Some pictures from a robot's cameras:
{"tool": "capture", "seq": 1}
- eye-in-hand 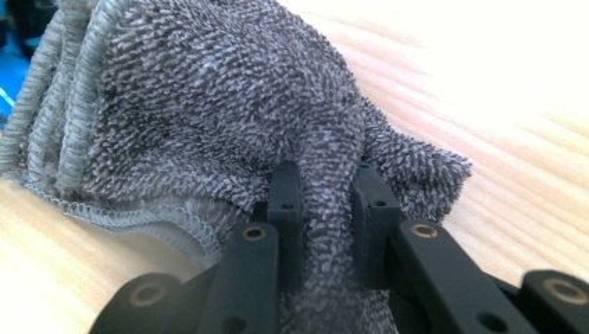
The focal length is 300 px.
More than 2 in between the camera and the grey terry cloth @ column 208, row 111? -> yes
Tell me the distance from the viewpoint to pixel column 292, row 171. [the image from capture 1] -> 3.5 in
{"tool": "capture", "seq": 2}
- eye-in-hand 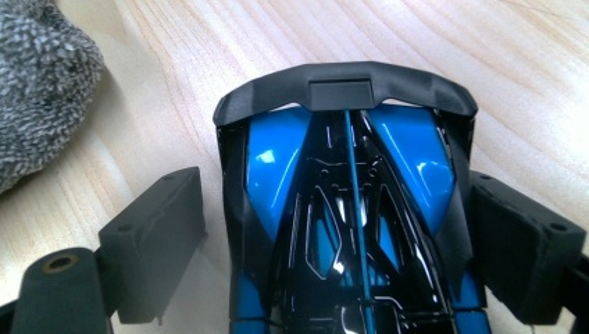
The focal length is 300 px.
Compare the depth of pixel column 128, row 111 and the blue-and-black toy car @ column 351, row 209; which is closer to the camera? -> the blue-and-black toy car @ column 351, row 209
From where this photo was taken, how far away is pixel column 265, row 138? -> 2.8 in
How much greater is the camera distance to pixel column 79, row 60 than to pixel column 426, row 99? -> 1.3 in
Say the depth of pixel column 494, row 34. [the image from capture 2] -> 5.0 in
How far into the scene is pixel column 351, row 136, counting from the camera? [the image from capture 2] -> 2.7 in
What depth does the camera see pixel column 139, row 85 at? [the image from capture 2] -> 4.7 in
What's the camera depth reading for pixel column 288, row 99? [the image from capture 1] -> 3.5 in
